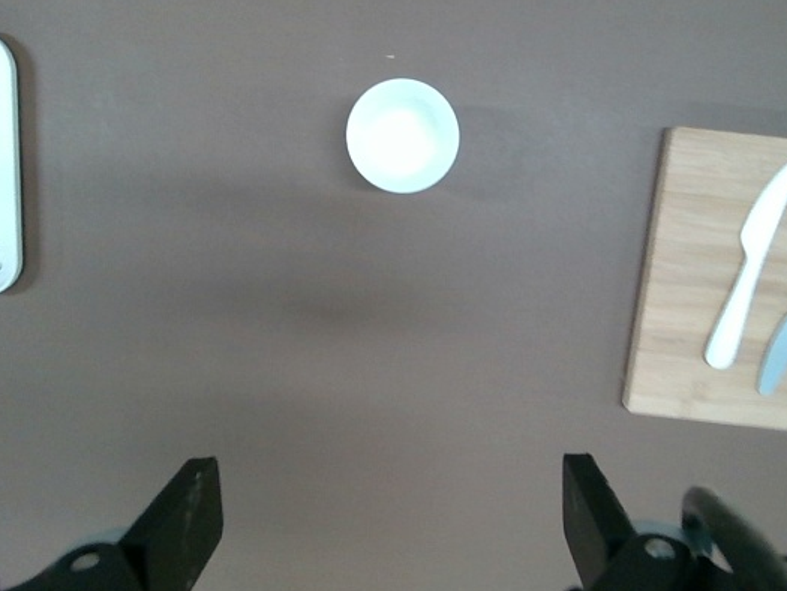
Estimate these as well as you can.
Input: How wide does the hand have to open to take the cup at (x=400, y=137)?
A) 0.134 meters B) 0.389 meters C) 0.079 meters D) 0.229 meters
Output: C) 0.079 meters
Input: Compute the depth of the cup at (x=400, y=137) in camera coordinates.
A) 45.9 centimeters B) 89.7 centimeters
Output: A) 45.9 centimeters
